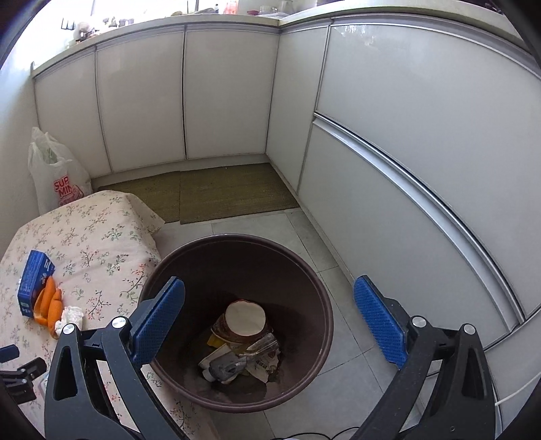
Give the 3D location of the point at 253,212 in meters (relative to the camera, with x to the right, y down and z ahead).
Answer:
(-0.066, -0.033, 0.824)

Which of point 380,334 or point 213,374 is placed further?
point 213,374

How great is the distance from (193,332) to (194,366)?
0.264 feet

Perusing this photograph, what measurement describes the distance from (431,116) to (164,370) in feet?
1.75

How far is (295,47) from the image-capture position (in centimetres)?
57.2

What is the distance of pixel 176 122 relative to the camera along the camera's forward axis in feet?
2.58

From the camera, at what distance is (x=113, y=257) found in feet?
0.96

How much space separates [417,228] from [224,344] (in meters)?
0.47

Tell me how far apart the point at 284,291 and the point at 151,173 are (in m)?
0.92

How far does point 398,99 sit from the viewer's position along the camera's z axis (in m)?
0.30

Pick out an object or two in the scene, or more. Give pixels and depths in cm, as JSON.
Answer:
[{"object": "white cabinets", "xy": [223, 95], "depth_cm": 78.1}, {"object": "woven green floor mat", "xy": [230, 193], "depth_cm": 90.0}]

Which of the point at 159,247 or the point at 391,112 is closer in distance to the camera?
the point at 391,112

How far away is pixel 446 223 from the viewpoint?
257 millimetres

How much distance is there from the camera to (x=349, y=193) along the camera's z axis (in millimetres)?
504

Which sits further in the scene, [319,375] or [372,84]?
[319,375]

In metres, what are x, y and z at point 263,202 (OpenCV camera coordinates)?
(-0.030, -0.079, 0.881)

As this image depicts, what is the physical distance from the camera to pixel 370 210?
1.437 ft

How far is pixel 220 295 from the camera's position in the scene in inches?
16.18
